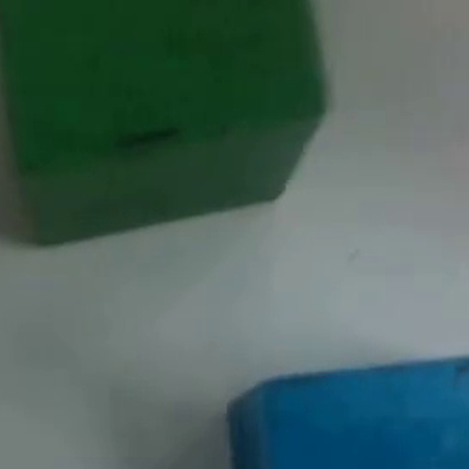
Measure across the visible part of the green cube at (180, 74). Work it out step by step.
Actual size: about 4.9 cm
Endpoints: (5, 104), (320, 51)
Apparent size = sqrt((320 - 5)^2 + (104 - 51)^2) = 319 px
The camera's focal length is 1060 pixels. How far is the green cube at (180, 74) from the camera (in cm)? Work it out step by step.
Distance from the camera = focal length * actual size / apparent size = 1060 * 4.9 / 319 = 16.3 cm
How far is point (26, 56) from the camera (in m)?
0.161
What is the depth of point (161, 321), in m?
0.206
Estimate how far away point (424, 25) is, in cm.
21.1
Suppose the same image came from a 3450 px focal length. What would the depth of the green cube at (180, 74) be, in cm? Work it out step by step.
Distance from the camera = focal length * actual size / apparent size = 3450 * 4.9 / 319 = 53.0 cm
